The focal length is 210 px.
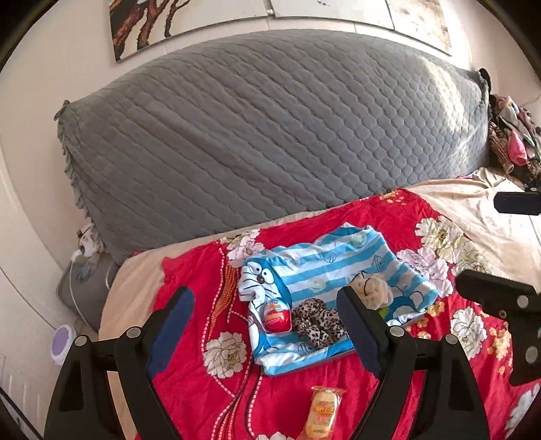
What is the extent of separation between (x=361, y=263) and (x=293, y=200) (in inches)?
11.51

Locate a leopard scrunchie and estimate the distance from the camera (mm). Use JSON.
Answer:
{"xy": [316, 323], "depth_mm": 327}

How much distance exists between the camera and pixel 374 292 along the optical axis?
11.46 inches

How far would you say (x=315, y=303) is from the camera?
1.138 feet

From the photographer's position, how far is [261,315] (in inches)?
13.84

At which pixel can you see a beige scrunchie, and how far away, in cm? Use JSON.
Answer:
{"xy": [372, 291], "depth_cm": 29.5}

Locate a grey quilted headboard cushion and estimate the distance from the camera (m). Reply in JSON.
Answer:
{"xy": [271, 135], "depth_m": 0.531}

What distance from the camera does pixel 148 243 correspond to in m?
0.607

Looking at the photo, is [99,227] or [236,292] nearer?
[236,292]

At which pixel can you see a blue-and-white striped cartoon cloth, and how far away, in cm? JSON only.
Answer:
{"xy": [338, 261], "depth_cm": 43.0}

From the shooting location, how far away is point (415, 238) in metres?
0.417

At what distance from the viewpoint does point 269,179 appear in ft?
1.916

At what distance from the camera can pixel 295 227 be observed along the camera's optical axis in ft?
1.806

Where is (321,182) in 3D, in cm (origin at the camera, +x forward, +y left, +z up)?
(61.3, -16.5, 15.0)

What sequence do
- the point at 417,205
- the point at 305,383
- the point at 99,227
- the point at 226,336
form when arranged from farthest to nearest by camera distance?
the point at 99,227 → the point at 417,205 → the point at 226,336 → the point at 305,383

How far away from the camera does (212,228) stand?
2.056ft

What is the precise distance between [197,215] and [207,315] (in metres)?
0.316

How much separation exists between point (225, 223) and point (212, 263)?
0.170 metres

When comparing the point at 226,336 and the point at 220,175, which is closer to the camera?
the point at 226,336

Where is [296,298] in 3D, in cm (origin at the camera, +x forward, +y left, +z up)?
(39.5, -5.7, -13.1)

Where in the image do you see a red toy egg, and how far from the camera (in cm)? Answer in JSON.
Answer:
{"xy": [277, 313], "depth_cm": 33.1}

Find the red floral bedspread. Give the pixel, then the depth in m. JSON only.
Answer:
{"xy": [189, 271], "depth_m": 0.486}

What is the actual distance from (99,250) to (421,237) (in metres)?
1.153
